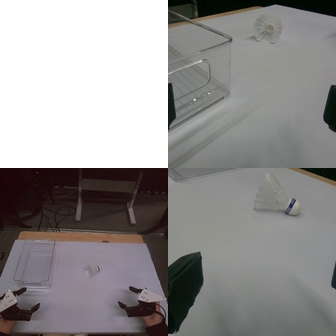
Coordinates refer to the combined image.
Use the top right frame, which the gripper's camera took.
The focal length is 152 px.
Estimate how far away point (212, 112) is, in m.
0.176
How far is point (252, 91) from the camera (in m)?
0.207
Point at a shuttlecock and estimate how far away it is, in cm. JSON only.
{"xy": [268, 28], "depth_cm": 33.4}
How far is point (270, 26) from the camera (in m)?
0.333
